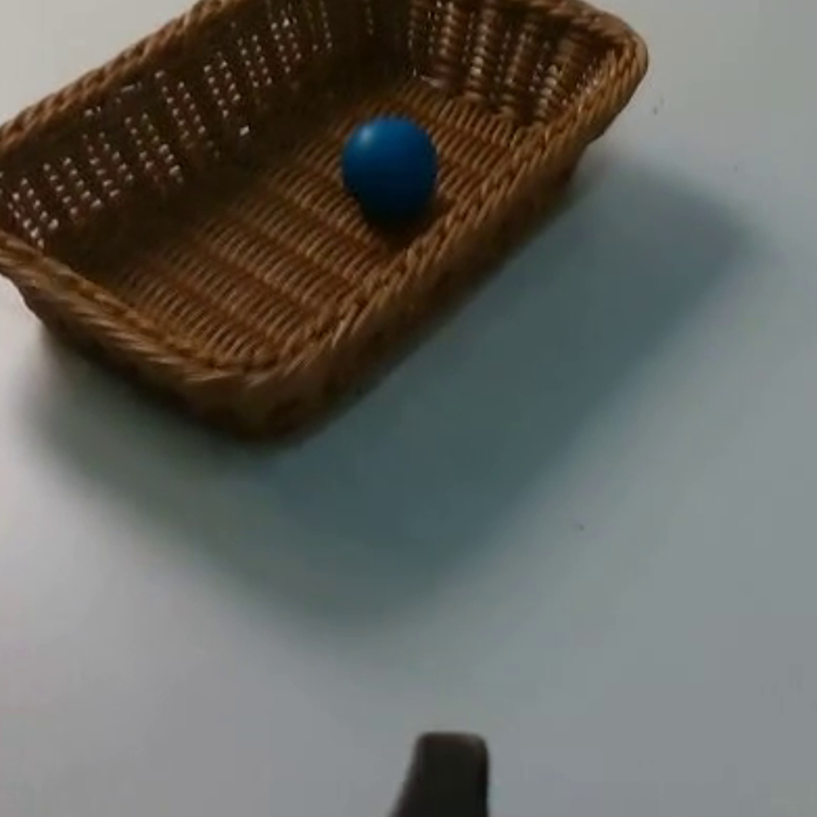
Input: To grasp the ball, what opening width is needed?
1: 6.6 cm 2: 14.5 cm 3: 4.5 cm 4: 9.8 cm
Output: 3
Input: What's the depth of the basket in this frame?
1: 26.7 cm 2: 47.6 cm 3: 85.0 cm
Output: 2
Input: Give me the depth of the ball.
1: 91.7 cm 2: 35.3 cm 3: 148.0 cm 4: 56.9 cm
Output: 4
